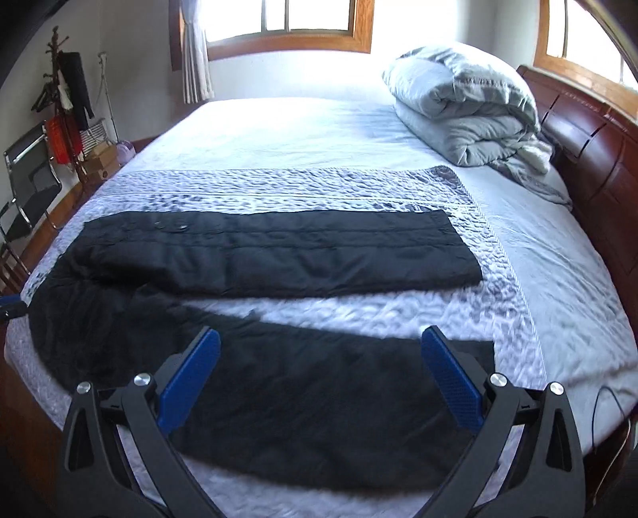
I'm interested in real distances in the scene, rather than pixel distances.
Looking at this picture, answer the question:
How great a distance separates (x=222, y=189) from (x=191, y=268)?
1.013 feet

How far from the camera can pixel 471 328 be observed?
32.9 cm

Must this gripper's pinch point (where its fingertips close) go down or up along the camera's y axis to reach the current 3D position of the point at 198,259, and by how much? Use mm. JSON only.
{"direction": "up", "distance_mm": 42}

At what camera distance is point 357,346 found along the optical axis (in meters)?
0.307

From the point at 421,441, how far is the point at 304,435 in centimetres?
14.3

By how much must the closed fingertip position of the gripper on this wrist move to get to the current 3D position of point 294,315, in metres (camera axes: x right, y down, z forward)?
(-0.039, 0.041, 0.220)

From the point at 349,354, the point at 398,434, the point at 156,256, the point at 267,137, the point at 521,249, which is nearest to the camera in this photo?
the point at 398,434

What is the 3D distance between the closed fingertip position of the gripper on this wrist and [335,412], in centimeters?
19.1

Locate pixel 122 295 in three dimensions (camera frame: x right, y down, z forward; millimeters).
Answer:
(-358, 61, 332)

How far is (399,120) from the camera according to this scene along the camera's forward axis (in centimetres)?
102.6

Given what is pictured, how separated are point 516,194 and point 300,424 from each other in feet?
2.974

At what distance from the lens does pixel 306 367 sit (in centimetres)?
29.0

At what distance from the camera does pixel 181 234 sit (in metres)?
0.441

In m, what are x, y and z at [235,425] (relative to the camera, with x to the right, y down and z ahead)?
(-0.105, 0.200, 0.238)

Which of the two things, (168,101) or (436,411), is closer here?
(436,411)

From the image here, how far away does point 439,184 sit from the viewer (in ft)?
2.028

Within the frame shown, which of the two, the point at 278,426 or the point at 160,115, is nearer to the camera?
the point at 278,426

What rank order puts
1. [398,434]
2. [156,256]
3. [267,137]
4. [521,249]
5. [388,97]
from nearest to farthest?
[398,434] < [156,256] < [521,249] < [267,137] < [388,97]

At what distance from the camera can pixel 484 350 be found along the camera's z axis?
28.6 cm

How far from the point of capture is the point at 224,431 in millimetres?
231

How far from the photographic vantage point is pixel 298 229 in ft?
1.524

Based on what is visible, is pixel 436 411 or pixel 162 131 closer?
pixel 436 411

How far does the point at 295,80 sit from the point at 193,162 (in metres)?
1.418

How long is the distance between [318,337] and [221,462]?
0.218 meters

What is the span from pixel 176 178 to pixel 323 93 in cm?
155.7

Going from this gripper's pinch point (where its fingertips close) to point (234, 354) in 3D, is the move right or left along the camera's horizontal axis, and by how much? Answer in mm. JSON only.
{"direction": "left", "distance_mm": 117}

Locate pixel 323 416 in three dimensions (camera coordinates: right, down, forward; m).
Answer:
(0.002, 0.184, 0.251)
